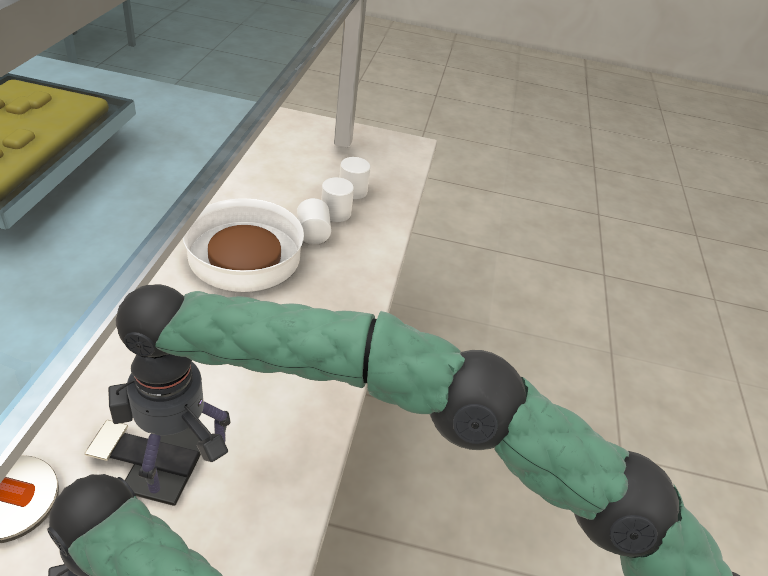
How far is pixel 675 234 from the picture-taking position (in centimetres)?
394.2

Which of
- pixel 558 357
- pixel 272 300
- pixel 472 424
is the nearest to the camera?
pixel 472 424

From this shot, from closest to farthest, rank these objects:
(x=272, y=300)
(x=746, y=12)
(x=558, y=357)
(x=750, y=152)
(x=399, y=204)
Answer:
(x=272, y=300) < (x=399, y=204) < (x=558, y=357) < (x=750, y=152) < (x=746, y=12)

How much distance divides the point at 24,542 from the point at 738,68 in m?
6.395

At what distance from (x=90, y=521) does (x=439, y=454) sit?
81.51 inches

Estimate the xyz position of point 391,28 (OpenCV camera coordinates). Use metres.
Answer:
(0.069, -2.376, 5.910)

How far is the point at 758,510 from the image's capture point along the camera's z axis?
2544mm

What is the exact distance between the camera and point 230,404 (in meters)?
1.494

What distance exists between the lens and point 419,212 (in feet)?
12.400

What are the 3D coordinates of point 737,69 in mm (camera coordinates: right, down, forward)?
(3141, -1941, 5735)

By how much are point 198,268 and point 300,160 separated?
71.8cm

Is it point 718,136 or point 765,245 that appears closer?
point 765,245

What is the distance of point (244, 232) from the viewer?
6.117ft

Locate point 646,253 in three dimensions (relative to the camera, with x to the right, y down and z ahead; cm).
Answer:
(152.7, -20.1, 375.5)

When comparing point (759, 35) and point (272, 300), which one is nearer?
point (272, 300)

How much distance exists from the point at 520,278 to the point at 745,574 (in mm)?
1655

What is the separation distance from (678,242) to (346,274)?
9.033 feet

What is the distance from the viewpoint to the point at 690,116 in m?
5.274

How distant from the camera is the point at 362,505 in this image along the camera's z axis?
7.712 feet

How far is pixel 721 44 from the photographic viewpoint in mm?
5631

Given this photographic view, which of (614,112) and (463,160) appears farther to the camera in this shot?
(614,112)

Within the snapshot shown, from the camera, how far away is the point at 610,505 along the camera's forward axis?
0.631m

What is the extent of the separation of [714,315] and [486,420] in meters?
3.248
